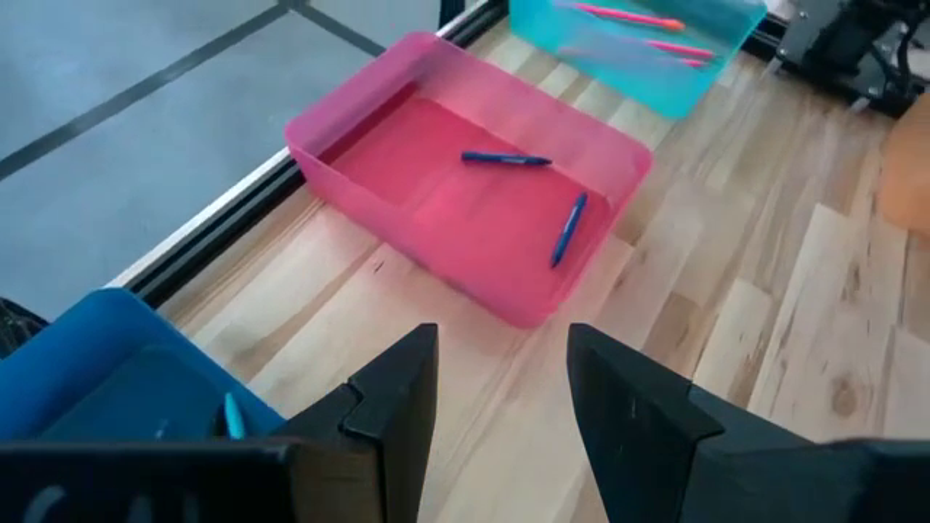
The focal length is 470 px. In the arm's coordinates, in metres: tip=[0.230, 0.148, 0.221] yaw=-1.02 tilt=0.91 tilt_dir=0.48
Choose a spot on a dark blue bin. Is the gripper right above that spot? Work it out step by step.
Dark blue bin: at (124, 374)
Going straight down, the gripper lands at: (452, 487)
Offset right in the picture: about -0.231 m
Offset up in the picture: about 0.068 m
Picture right, in the arm's axes = (cos(yaw), sin(yaw)) = (cos(-1.02), sin(-1.02)) = (0.523, -0.852)
Picture up, in the arm's axes = (-sin(yaw), cos(yaw)) = (0.852, 0.523)
Move = offset right * picture right + offset up * picture up = -0.231 * (0.523, -0.852) + 0.068 * (0.852, 0.523) = (-0.063, 0.232) m
Goal = tip + move = (0.230, 0.148) + (-0.063, 0.232) = (0.167, 0.380) m
Length of the move = sqrt((-0.063)^2 + 0.232^2) = 0.240 m
Lined up (within 0.02 m)? 0.240 >= 0.02, so no
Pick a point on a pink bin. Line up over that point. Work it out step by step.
Pink bin: at (364, 124)
Going straight down, the gripper lands at: (452, 487)
Offset right in the picture: about -0.092 m
Offset up in the picture: about 0.316 m
Picture right, in the arm's axes = (cos(yaw), sin(yaw)) = (cos(-1.02), sin(-1.02)) = (0.523, -0.852)
Picture up, in the arm's axes = (-sin(yaw), cos(yaw)) = (0.852, 0.523)
Move = offset right * picture right + offset up * picture up = -0.092 * (0.523, -0.852) + 0.316 * (0.852, 0.523) = (0.221, 0.244) m
Goal = tip + move = (0.230, 0.148) + (0.221, 0.244) = (0.451, 0.392) m
Length of the move = sqrt(0.221^2 + 0.244^2) = 0.329 m
Lined up to begin with (within 0.02 m)? 0.329 >= 0.02, so no
